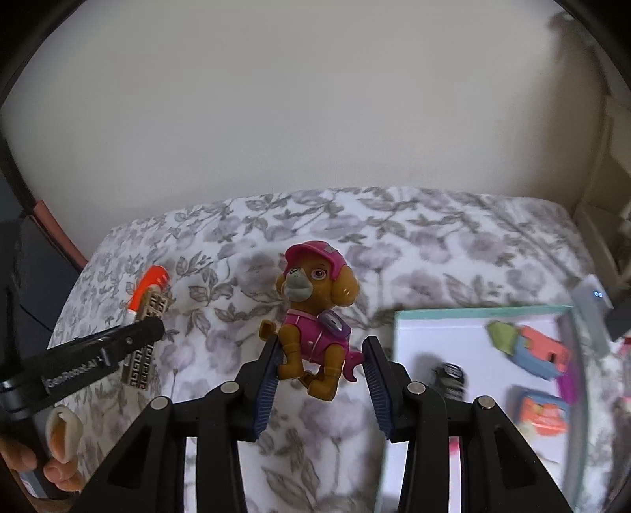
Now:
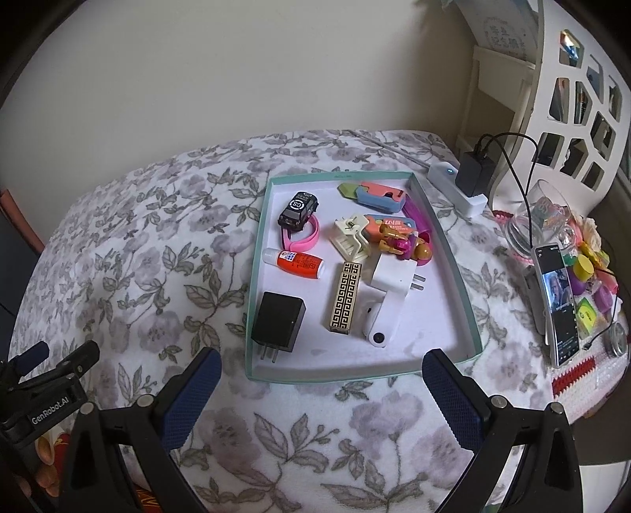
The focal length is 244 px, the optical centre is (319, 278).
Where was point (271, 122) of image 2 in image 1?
[368, 169]
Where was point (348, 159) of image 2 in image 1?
[489, 259]
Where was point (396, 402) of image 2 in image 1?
out of view
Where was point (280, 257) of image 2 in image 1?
hidden
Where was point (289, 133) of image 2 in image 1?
[394, 189]
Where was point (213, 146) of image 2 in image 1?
[283, 196]
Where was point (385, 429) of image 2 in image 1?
out of view
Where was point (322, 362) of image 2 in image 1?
out of view
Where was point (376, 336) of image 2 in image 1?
out of view
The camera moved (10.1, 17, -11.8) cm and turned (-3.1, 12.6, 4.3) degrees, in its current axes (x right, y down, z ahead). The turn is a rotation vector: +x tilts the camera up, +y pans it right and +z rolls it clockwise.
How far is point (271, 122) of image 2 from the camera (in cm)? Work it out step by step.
Same point in image 1: (368, 169)
Lens distortion: too large to triangulate
Estimated depth ~ 49.8 cm
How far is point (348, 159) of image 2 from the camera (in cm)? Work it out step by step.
Same point in image 1: (489, 259)
Lens distortion: too large to triangulate
Estimated depth ~ 41.7 cm
